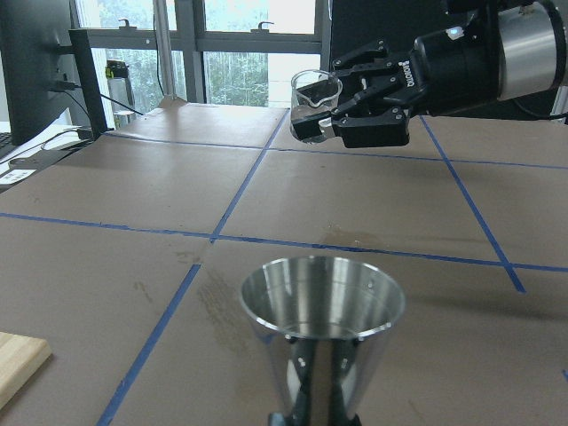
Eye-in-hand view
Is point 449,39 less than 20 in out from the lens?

yes

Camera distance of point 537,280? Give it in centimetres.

51.1 cm

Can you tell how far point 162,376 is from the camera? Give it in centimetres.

37.3 cm

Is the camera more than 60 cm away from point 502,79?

no

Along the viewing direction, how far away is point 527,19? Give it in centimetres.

32.5 cm

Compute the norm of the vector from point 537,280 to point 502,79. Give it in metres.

0.294 m

